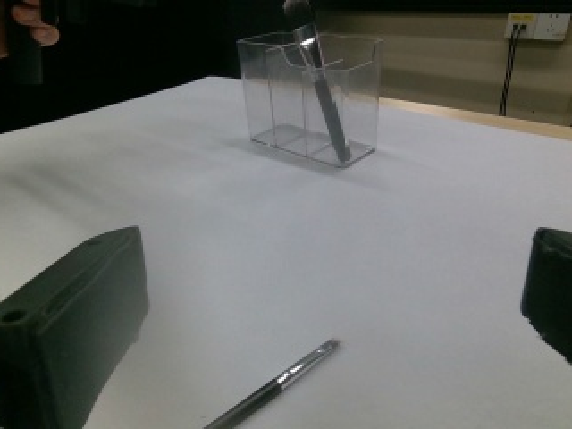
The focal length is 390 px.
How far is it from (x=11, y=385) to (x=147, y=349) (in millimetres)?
147

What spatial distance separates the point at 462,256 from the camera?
23.4 cm

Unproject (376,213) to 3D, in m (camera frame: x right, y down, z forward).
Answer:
(0.066, -0.001, 0.281)

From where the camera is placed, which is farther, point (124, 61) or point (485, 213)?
point (124, 61)

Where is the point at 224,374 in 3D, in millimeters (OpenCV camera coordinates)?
(-28, 74, 179)

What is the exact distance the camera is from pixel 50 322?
59 millimetres

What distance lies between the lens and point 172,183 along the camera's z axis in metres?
0.350

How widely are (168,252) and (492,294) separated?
19.9 centimetres

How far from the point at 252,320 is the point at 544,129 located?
0.427m

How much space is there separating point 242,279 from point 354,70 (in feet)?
0.622

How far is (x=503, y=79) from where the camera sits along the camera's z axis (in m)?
1.316

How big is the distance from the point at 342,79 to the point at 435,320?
0.197 meters

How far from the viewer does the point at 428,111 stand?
0.521m

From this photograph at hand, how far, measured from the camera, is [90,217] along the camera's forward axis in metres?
0.310

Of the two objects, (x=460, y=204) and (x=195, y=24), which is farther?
(x=195, y=24)

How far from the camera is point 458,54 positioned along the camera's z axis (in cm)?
137.5

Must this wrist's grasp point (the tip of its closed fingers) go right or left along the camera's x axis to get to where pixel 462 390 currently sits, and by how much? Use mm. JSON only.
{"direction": "right", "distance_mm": 62}

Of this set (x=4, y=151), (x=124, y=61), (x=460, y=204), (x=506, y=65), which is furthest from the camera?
(x=506, y=65)

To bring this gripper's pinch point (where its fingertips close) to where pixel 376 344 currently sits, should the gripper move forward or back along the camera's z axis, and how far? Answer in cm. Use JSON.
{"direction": "forward", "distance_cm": 7.3}

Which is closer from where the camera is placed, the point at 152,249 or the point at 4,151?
the point at 152,249

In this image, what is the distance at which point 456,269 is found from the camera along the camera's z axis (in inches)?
8.87

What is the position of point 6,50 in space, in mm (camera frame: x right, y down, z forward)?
(-244, -143, 343)

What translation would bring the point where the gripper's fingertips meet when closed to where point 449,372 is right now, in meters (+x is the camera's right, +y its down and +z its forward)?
(0.060, 0.064, 0.057)

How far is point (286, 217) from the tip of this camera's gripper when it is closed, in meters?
0.176

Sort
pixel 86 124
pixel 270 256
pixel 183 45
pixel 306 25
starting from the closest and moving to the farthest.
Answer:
1. pixel 270 256
2. pixel 306 25
3. pixel 86 124
4. pixel 183 45

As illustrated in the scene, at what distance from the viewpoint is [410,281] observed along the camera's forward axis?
0.719 feet

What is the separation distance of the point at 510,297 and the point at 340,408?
11.2cm
